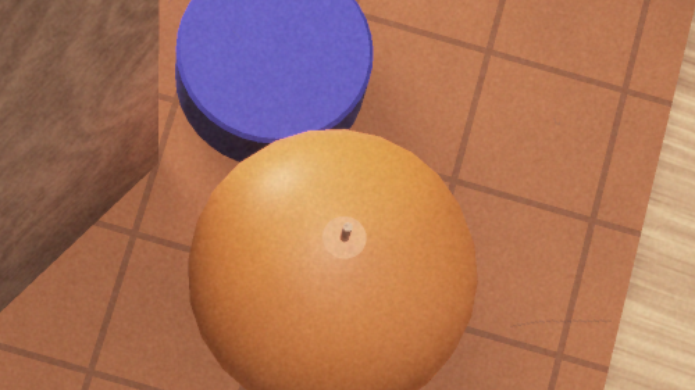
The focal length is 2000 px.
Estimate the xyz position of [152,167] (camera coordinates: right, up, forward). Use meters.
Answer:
(-0.060, 0.009, 0.609)

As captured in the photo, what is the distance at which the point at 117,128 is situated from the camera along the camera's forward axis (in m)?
0.545

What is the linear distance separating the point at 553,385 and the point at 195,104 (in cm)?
13.7

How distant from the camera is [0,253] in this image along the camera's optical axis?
21.47 inches

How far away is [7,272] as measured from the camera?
566 mm

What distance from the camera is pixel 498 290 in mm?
610

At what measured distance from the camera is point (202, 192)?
0.610 meters

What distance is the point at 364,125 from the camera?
62.2 cm

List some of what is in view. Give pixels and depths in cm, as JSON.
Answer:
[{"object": "cylinder", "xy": [271, 56], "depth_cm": 59.8}]

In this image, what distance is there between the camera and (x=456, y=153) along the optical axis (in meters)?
0.622

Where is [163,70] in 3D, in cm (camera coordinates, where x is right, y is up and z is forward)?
(-5.7, 3.9, 62.1)

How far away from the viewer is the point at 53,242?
58.2 centimetres
